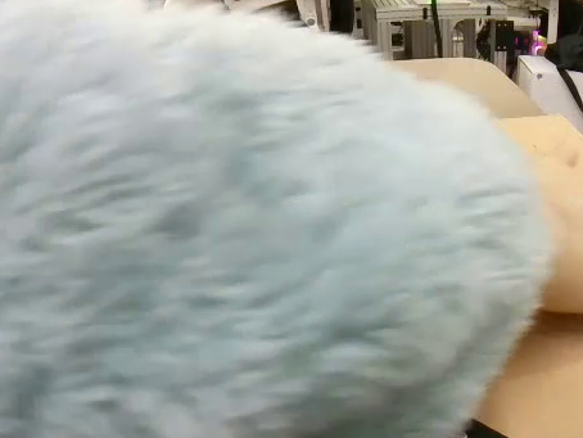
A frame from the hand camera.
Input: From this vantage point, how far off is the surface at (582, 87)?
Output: It's 167.8 centimetres away.
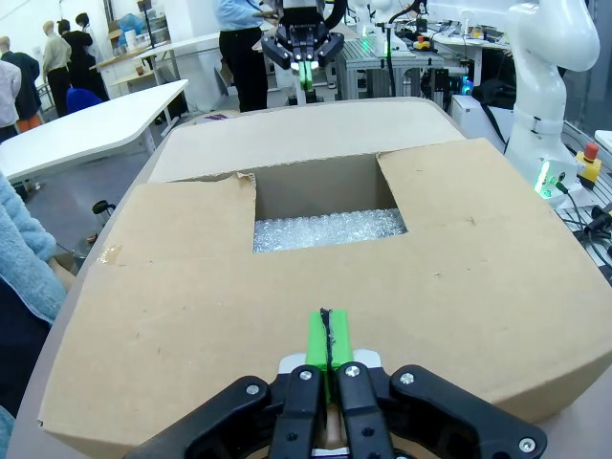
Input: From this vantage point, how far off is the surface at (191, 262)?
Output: It's 21.8 centimetres away.
